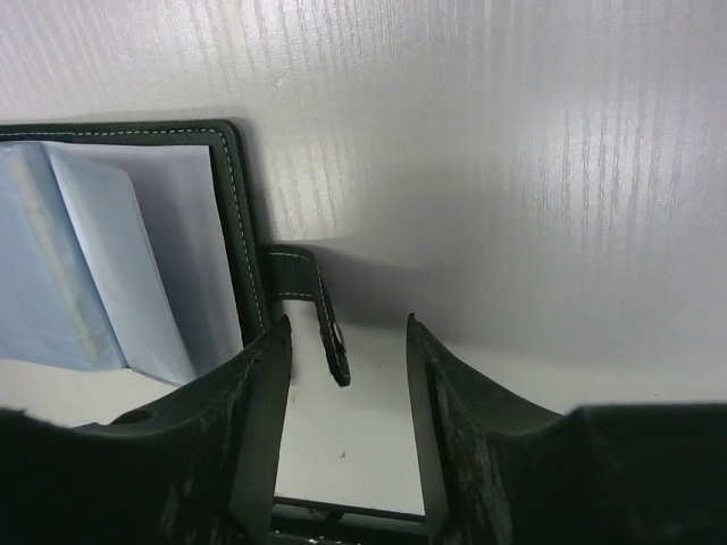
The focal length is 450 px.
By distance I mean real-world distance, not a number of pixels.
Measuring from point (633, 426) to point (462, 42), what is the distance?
10.1 cm

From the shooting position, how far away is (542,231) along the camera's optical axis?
0.126 m

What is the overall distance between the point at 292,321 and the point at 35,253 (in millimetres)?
97

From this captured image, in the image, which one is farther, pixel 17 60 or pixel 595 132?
pixel 17 60

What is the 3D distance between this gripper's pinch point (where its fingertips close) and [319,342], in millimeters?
19

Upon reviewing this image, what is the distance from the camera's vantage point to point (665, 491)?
30mm

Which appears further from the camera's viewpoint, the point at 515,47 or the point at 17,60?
the point at 17,60

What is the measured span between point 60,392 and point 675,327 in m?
0.261

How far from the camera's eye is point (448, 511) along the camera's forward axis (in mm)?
75

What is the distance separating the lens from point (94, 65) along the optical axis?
13.2 cm

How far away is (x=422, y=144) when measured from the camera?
12.2cm

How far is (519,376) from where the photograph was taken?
5.96 inches

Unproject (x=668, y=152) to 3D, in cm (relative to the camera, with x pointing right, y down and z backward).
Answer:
(7.5, -3.0, -10.9)

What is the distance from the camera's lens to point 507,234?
0.422ft

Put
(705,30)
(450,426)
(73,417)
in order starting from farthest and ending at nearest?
1. (73,417)
2. (705,30)
3. (450,426)

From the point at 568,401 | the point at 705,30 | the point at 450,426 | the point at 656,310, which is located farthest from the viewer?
the point at 568,401

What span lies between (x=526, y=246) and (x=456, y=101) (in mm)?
46

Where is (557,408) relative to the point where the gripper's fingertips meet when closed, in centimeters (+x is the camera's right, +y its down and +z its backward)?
(7.2, 2.7, -0.5)

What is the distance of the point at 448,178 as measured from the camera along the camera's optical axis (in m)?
0.125

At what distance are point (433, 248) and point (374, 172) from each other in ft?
0.095

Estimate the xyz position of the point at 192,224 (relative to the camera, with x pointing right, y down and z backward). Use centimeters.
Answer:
(-5.5, -1.6, -14.2)

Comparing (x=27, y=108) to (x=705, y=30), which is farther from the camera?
(x=27, y=108)

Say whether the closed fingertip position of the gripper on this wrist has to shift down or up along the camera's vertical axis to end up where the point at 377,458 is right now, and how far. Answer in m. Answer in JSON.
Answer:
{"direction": "down", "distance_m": 0.058}

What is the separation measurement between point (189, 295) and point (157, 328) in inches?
0.96

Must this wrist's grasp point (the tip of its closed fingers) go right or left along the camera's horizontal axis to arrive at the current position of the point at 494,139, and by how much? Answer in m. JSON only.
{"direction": "right", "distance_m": 0.040}

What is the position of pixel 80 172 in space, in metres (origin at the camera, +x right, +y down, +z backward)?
(-0.094, -0.034, -0.144)

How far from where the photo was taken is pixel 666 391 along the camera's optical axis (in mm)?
141
